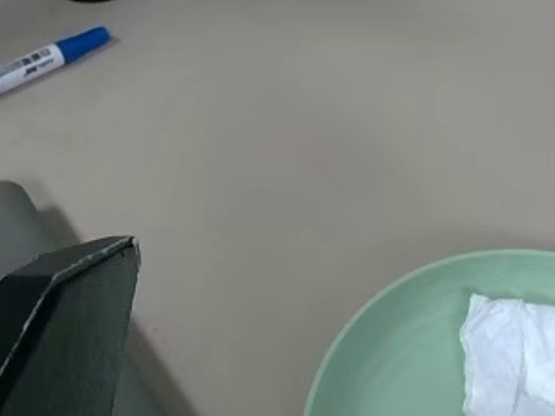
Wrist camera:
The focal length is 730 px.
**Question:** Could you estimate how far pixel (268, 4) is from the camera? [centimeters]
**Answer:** 43.9 cm

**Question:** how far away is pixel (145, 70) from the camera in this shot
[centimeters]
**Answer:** 39.7 cm

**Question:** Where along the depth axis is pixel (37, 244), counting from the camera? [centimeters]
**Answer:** 29.4 cm

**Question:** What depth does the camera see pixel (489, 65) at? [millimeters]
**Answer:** 407 mm

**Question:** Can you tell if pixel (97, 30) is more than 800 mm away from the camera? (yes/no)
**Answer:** no

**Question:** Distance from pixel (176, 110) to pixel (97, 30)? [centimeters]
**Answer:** 7.7 cm

